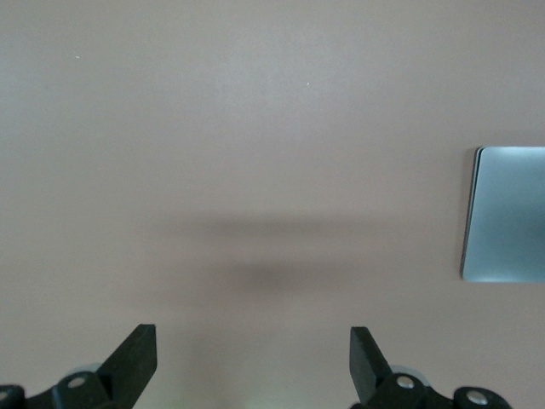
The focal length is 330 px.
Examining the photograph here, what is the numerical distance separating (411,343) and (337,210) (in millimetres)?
263

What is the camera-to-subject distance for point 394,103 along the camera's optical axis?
471 millimetres

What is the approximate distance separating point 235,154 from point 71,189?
0.257 m

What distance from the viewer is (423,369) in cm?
55.7

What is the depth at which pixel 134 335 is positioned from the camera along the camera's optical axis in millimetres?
137

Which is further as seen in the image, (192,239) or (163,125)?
(192,239)

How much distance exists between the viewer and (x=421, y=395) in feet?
0.322

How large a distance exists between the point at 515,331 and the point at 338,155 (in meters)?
0.418

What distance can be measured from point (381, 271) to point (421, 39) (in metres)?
0.343

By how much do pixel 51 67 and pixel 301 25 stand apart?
35.8cm

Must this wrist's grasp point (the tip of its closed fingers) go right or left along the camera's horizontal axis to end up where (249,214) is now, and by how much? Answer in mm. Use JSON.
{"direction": "left", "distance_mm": 28}

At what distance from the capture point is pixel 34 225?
51.3cm

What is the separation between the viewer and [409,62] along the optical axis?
460 millimetres

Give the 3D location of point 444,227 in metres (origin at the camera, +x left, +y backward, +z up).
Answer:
(-0.261, -0.508, -0.030)

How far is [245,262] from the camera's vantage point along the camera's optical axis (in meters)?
0.522

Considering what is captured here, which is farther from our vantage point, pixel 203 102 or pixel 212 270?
pixel 212 270

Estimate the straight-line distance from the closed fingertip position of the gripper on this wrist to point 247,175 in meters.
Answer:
0.349

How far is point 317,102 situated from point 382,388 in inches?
16.69

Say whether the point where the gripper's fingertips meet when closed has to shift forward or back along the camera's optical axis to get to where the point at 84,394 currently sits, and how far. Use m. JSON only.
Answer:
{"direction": "back", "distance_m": 0.067}

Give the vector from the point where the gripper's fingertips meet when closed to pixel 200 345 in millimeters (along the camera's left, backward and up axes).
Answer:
(115, -388, -169)

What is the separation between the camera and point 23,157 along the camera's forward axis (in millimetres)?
492

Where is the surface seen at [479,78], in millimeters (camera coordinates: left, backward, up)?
(-290, -463, 183)

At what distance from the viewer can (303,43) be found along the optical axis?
45.6cm

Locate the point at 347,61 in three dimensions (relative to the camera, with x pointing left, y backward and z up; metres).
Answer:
(-0.101, -0.460, 0.205)
